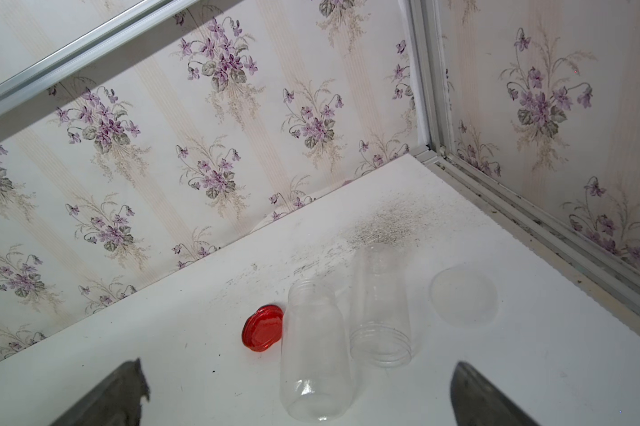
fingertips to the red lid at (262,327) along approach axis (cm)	25.2
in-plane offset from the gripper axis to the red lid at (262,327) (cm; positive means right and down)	(-4.8, 24.9)
